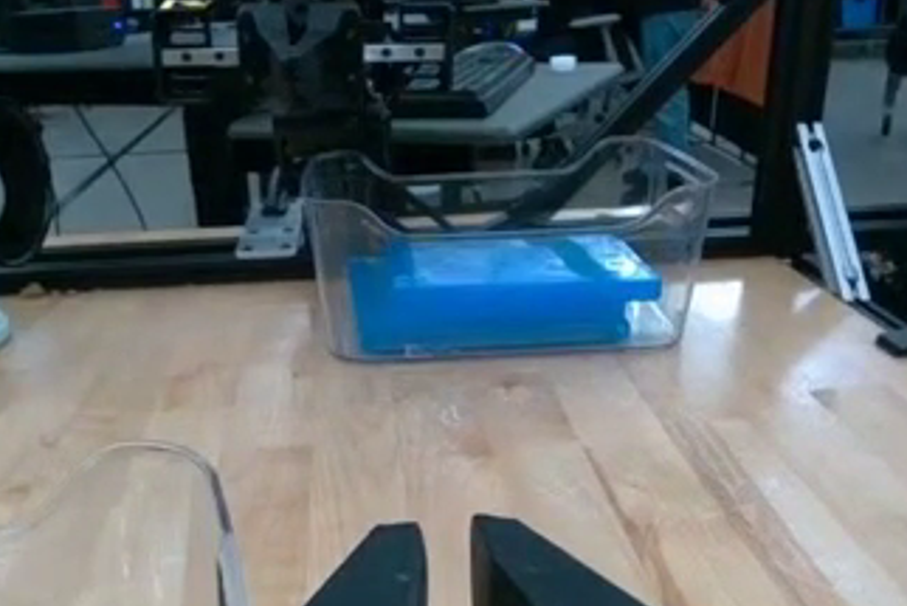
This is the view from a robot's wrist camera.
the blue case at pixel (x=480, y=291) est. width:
72 millimeters
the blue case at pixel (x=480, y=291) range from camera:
592 millimeters
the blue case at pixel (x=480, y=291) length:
201 millimeters
